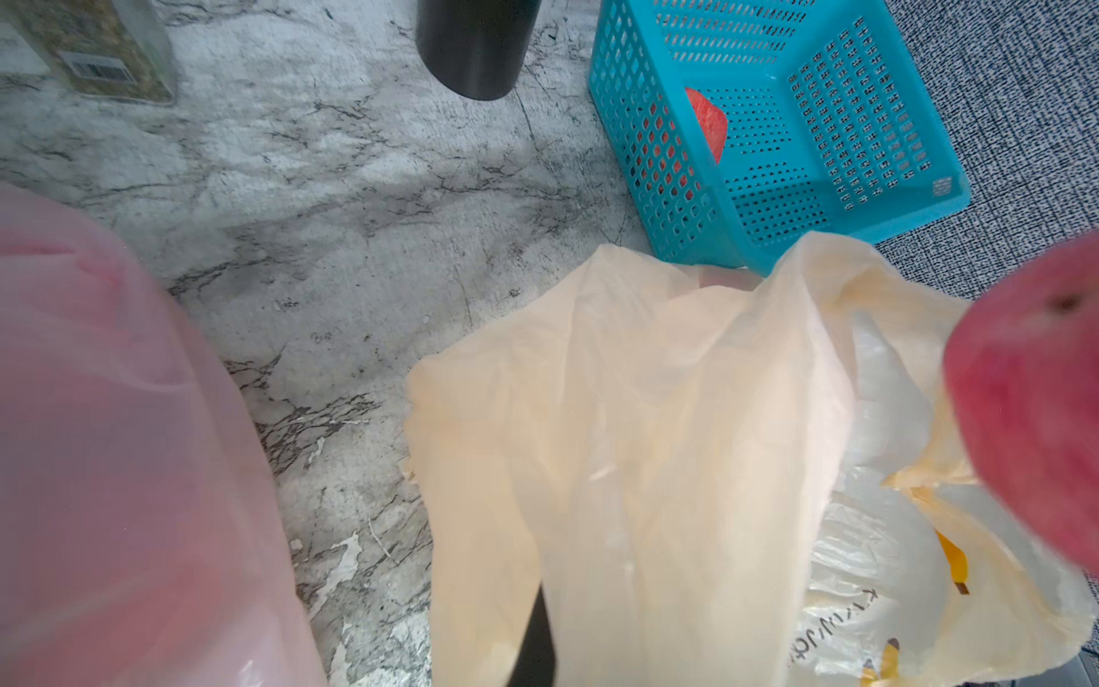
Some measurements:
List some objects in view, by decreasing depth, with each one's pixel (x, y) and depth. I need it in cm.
- turquoise plastic basket: [834, 127], 42.9 cm
- black cylindrical container: [477, 49], 25.4 cm

